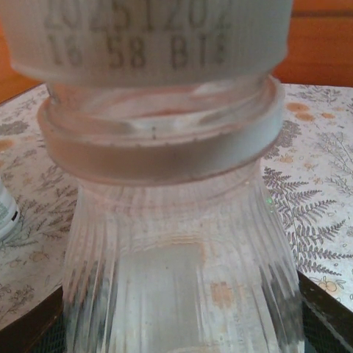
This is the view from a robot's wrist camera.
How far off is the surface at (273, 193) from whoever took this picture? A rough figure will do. Looks like 31cm.
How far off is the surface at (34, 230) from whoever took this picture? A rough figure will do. Looks like 29cm.
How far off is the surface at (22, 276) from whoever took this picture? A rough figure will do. Looks like 24cm.
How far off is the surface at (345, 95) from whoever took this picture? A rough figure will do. Looks like 53cm.
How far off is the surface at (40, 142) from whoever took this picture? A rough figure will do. Looks like 44cm.
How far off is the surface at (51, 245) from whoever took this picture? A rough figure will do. Looks like 27cm.
